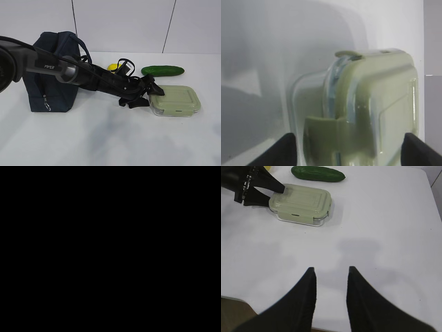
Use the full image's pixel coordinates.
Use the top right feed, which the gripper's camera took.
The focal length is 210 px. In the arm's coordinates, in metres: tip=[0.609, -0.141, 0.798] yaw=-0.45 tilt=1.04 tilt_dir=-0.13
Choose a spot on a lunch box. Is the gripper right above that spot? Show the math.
Lunch box: at (371, 121)
Going straight down, the gripper lands at: (350, 154)
Error right in the image ≈ 0.005 m
Error up in the image ≈ 0.019 m
Image right, in the arm's axes = (cos(yaw), sin(yaw)) = (cos(-0.45), sin(-0.45)) = (0.900, -0.435)
Image up, in the arm's axes = (-sin(yaw), cos(yaw)) = (0.435, 0.900)
Move = error right · image right + error up · image up = 0.005 · (0.900, -0.435) + 0.019 · (0.435, 0.900) = (0.013, 0.015) m
Target = tip + move = (0.609, -0.141) + (0.013, 0.015) = (0.622, -0.126) m
Distance to move = √(0.013² + 0.015²) = 0.01985 m
Lined up (within 0.02 m)? 0.01985 < 0.02, so yes
